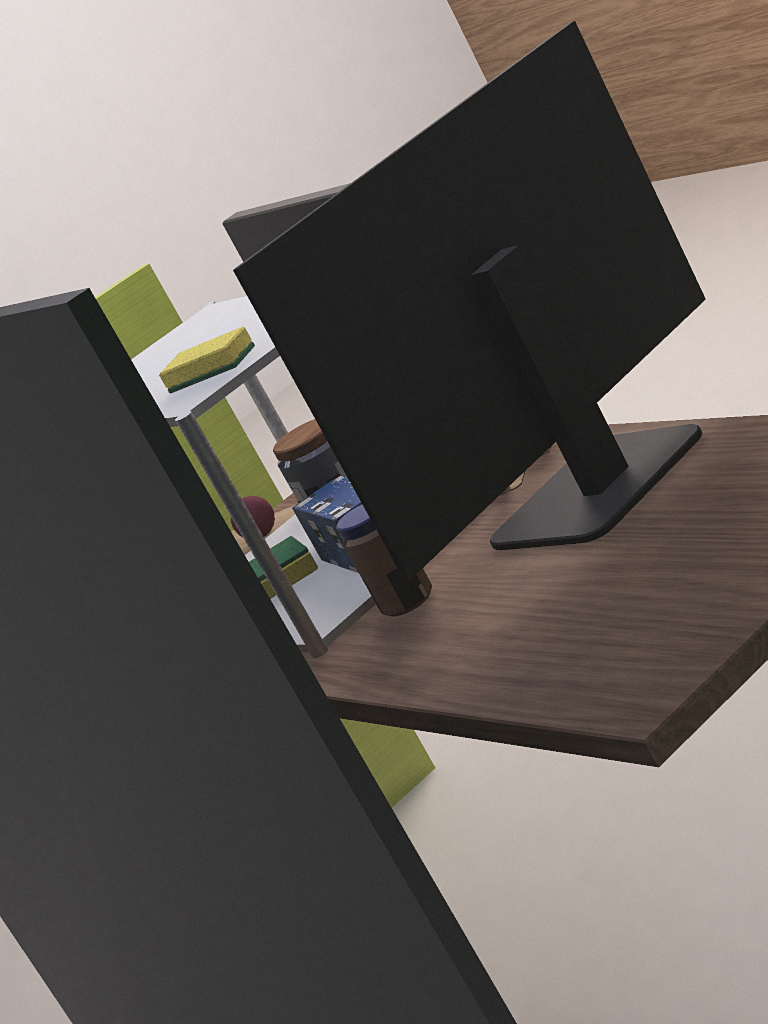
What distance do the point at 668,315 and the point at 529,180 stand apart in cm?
24.6

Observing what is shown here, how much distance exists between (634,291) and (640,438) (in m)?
0.163

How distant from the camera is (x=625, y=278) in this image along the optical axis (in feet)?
7.113

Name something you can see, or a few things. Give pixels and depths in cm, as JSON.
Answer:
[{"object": "sponge", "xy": [207, 360], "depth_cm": 207.8}]

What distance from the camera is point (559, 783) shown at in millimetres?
2932

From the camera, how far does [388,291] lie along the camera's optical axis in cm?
194.0

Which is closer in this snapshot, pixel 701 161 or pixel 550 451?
pixel 550 451

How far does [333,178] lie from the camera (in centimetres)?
588.3

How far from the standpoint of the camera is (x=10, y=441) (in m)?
1.503

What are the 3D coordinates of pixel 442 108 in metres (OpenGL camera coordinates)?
(0.180, 1.243, -6.084)

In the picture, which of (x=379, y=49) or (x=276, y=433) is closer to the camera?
(x=276, y=433)

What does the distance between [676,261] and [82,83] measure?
354.3cm

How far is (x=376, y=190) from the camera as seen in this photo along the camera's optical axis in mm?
1939

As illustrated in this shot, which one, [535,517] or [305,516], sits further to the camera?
[305,516]

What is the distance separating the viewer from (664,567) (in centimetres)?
186.4

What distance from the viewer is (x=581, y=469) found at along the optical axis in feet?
6.805

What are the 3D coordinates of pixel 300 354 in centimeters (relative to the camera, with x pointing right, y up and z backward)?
(-7.9, 14.8, -186.1)

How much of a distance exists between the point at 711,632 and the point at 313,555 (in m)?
0.740
